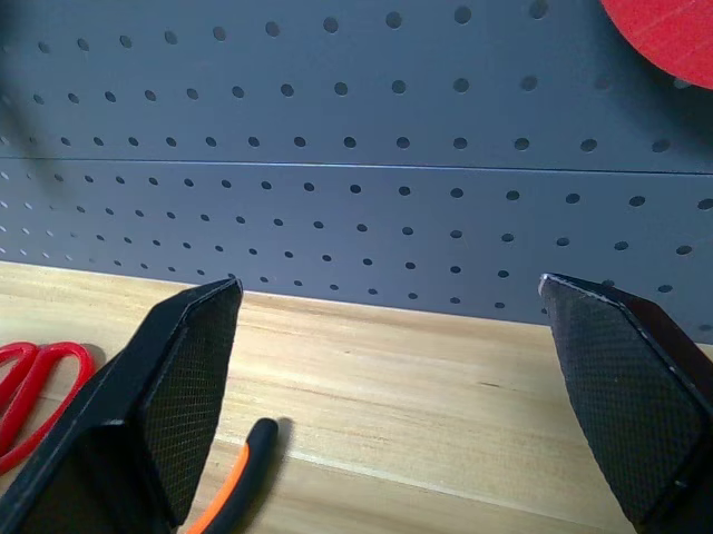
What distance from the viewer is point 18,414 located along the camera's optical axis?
0.240 m

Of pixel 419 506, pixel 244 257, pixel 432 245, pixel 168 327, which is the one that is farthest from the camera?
pixel 244 257

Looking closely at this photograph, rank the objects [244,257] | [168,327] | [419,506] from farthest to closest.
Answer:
[244,257], [419,506], [168,327]

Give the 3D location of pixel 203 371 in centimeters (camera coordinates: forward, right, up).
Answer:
(7.7, -2.6, -1.9)

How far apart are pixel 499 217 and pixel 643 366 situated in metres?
0.139

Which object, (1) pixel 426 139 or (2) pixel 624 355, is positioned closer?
(2) pixel 624 355

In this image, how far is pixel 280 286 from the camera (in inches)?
11.02

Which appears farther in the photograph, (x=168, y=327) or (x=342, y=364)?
(x=342, y=364)

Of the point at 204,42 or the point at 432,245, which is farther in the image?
the point at 432,245

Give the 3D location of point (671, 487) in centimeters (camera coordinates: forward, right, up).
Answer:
(6.2, 4.6, -3.2)

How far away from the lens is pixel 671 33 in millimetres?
118

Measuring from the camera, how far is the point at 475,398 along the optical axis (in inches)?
8.22

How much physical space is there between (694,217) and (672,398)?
0.496 ft

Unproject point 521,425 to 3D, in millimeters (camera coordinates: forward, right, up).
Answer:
(195, 77, -72)

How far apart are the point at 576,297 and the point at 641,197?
116mm

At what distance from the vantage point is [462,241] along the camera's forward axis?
0.706ft

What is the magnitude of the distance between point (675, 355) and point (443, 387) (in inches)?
6.23

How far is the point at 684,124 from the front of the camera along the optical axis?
0.497 feet

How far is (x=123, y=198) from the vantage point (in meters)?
0.262

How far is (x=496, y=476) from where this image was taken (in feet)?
0.598

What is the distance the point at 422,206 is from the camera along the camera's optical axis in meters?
0.207

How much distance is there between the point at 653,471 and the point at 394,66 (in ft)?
0.490

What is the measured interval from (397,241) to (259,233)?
0.081m
